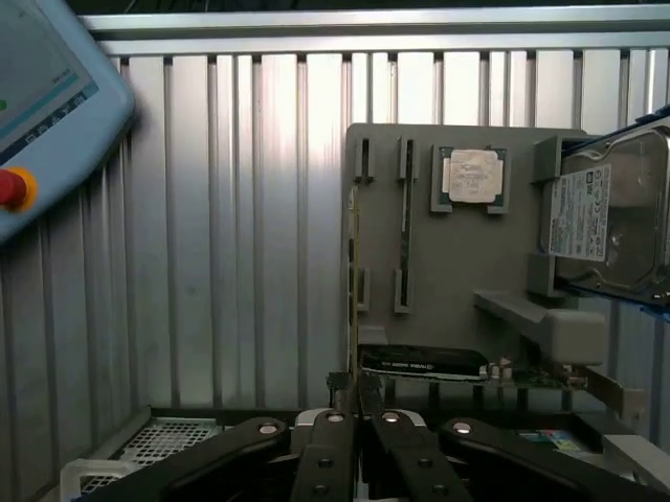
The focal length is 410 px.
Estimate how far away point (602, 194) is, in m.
0.261
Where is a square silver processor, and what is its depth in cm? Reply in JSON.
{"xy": [472, 174], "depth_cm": 33.8}
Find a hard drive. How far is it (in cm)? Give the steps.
Pixel: (607, 209)
Endpoints: (605, 137), (605, 295)
Size in the image = 295 - 137 = 158 px
Physical size ~ 10.4 cm
Depth = focal length * physical size / size in the image = 410 * 10.4 / 158 = 27.0 cm
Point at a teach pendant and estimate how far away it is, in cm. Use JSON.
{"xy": [43, 93], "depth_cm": 33.5}
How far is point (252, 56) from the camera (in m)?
0.364
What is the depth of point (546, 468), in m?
0.083
